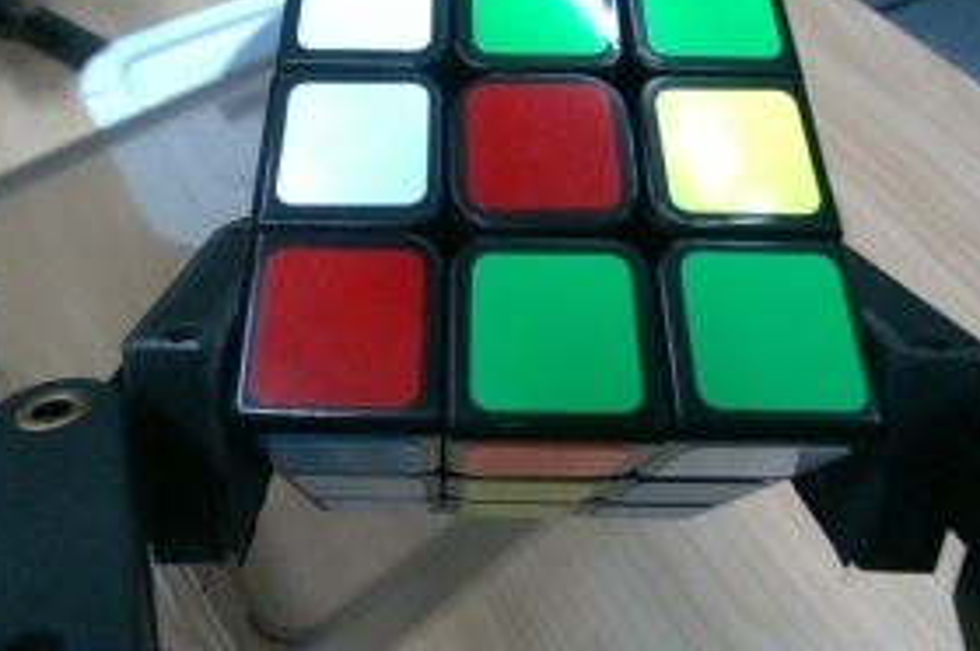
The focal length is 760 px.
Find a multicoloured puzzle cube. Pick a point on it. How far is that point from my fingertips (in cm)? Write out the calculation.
Where the fingertips would meet: at (500, 274), depth ≈ 11.2 cm
Multicoloured puzzle cube: at (551, 309), depth ≈ 7.2 cm
Forward = object depth − fingertip depth = 7.2 − 11.2 = -4.0 cm
Right of the fingertips ≈ 0.2 cm
Down from the fingertips ≈ 0.1 cm
Straight-line distance = √(forward² + right² + down²) = √((-4.0)² + 0.2² + 0.1²) = 4.0 cm
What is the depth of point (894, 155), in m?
0.42
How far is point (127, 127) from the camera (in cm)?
22.7
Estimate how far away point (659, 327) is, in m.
0.07
